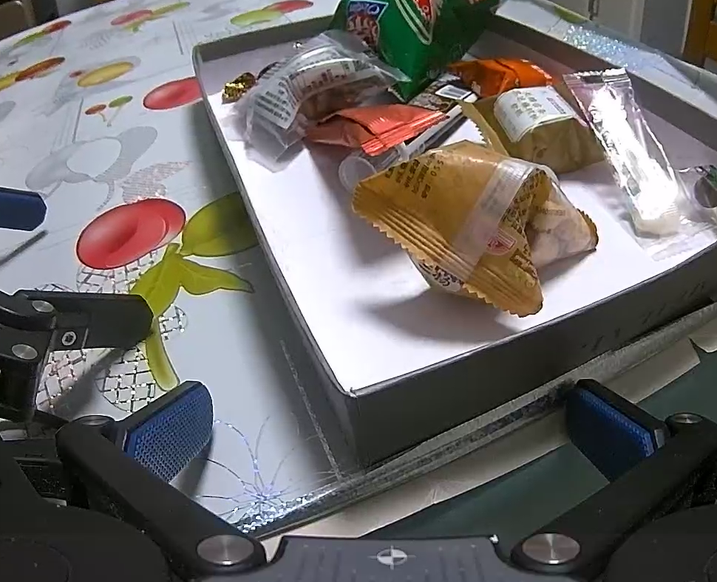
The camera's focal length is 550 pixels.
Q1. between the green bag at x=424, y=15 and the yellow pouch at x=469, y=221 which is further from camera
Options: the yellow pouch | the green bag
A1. the green bag

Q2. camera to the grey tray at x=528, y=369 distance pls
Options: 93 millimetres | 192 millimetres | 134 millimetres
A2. 134 millimetres

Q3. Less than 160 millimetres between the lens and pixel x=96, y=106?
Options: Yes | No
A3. No

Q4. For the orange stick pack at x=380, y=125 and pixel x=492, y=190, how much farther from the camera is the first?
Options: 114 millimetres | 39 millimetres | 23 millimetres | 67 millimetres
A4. 39 millimetres

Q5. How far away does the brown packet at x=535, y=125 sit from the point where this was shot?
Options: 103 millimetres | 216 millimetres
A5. 216 millimetres

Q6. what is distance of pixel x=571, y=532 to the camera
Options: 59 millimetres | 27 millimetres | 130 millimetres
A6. 59 millimetres

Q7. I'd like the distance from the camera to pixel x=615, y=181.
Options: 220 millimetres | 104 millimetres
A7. 220 millimetres

